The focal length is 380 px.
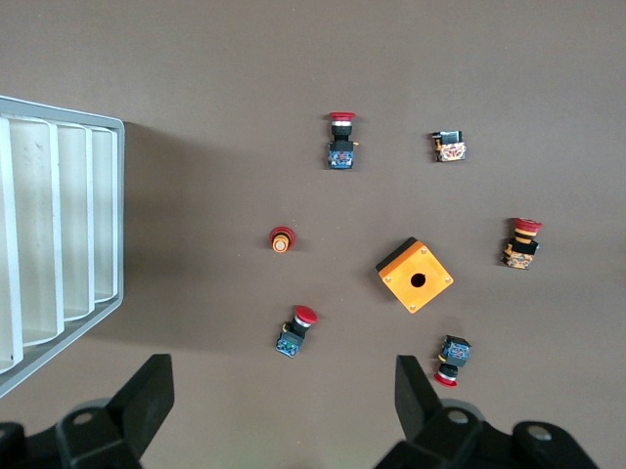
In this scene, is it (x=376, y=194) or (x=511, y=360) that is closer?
(x=376, y=194)

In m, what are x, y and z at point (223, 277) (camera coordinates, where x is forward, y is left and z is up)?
(0.602, 0.146, -0.062)

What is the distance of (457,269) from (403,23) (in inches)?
14.64

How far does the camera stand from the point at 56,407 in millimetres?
650

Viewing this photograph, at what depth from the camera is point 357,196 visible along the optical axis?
57.6 centimetres

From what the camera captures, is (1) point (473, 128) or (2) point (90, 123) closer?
(2) point (90, 123)

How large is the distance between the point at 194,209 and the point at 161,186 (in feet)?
0.192

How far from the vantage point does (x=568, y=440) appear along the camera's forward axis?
9.7 centimetres

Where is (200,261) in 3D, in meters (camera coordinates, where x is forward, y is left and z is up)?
(0.595, 0.182, -0.035)

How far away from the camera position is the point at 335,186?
0.572 metres

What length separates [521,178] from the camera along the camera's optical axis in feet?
1.882

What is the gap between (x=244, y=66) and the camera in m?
0.534

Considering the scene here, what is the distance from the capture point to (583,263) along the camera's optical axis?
0.605 meters

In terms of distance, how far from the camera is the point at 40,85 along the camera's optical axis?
53.5cm

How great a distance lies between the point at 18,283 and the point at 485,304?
62.7 centimetres

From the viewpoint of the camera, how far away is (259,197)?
0.574 meters

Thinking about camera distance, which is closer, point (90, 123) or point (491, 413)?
point (90, 123)

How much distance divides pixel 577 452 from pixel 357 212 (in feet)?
1.636

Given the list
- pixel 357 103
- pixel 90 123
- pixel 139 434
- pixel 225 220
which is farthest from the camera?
pixel 225 220

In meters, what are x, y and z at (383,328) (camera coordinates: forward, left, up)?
(0.625, -0.112, -0.148)

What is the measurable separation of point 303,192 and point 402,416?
457mm

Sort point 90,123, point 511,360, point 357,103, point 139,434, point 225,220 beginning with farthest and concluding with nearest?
point 511,360 > point 225,220 > point 357,103 > point 90,123 > point 139,434

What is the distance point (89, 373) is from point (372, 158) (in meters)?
0.587
